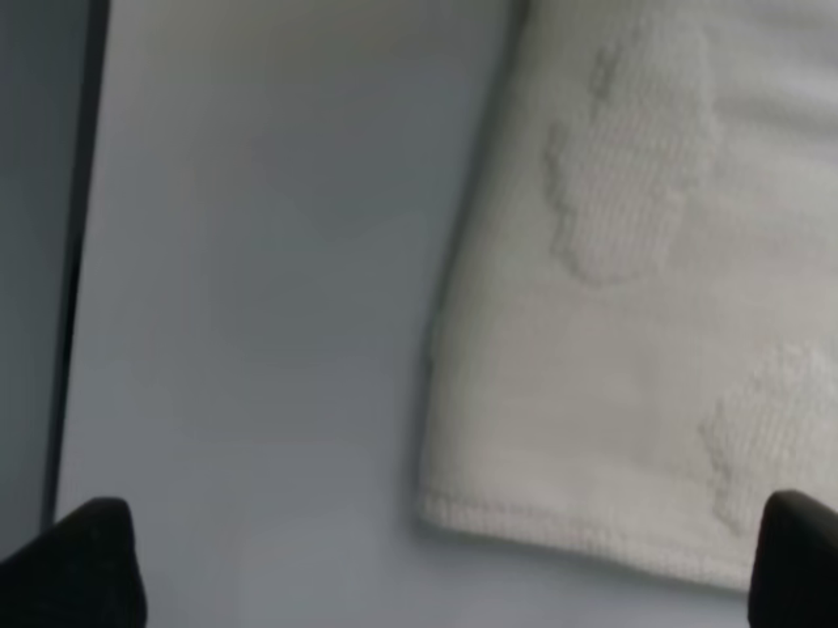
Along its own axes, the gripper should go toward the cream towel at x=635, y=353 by 4.3cm right and 0.4cm up.
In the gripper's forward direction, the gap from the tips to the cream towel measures 4.7cm.
